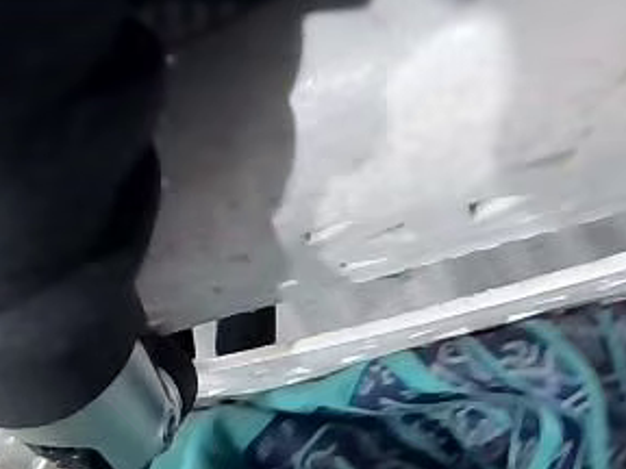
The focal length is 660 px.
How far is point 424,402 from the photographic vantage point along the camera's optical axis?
168 millimetres

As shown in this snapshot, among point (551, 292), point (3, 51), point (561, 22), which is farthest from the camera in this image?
point (551, 292)

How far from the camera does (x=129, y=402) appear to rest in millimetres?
80

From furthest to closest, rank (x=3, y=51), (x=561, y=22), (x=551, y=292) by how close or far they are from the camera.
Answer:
(x=551, y=292) > (x=561, y=22) > (x=3, y=51)

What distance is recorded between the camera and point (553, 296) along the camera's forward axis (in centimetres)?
14.4

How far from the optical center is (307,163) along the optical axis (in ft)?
0.25

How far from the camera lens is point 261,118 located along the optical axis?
72mm

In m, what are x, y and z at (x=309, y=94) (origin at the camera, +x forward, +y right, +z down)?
(0.071, 0.000, -0.014)

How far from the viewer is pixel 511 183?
7.8 cm

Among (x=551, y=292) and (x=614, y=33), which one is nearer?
(x=614, y=33)

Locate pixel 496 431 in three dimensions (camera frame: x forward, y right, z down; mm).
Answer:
(160, 44, 48)

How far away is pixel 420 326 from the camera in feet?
0.50

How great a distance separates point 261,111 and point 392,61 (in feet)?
0.05

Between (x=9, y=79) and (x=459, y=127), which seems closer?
(x=9, y=79)

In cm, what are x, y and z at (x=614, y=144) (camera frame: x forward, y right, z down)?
(7.4, 3.1, -0.9)

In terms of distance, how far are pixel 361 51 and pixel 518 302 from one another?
0.309ft

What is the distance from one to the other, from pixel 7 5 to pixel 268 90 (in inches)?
1.24

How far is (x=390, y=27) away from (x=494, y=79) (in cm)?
1.2

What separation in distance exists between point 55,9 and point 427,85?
3.8 centimetres

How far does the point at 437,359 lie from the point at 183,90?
0.12 meters

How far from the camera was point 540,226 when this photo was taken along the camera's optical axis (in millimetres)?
87

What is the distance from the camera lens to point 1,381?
0.06m
